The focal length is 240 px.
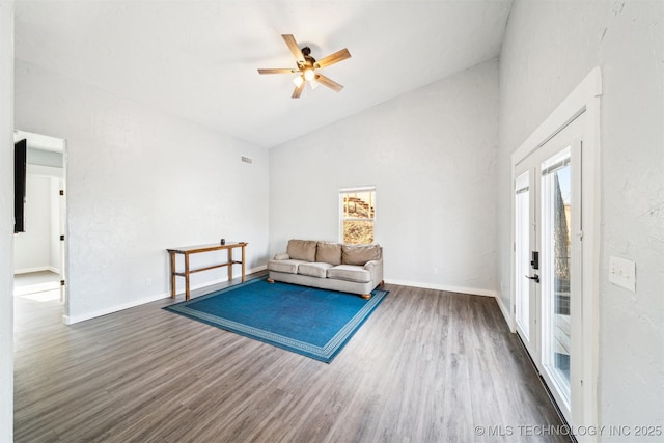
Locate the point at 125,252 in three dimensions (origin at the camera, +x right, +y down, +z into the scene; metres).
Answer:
(-3.08, 0.46, 3.56)

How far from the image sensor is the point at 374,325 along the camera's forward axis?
122 inches

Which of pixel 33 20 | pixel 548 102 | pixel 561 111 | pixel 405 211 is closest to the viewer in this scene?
pixel 561 111

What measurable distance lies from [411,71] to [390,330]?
4.06 meters

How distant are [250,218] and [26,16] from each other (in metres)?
4.15

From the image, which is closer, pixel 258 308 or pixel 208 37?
pixel 208 37

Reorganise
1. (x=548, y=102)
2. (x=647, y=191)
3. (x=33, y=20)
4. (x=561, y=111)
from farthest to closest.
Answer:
(x=33, y=20)
(x=548, y=102)
(x=561, y=111)
(x=647, y=191)

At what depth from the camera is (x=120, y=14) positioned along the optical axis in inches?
90.7

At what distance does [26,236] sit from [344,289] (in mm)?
7744

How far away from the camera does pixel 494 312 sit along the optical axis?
11.2 ft

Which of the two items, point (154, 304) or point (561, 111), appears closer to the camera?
point (561, 111)

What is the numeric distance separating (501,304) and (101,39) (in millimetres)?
5932

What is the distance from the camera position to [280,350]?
2.49m

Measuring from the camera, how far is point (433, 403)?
181 centimetres

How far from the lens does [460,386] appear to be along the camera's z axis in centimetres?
198

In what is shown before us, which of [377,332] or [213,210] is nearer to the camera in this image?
[377,332]

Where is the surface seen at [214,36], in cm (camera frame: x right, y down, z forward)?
(-134, -210, 271)

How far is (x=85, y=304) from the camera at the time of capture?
318cm

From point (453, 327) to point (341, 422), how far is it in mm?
2014

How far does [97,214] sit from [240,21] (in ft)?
10.2

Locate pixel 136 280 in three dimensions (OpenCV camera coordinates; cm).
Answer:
(-302, 91, 369)

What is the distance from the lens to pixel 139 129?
3691 millimetres

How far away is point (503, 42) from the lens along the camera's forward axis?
11.7 feet
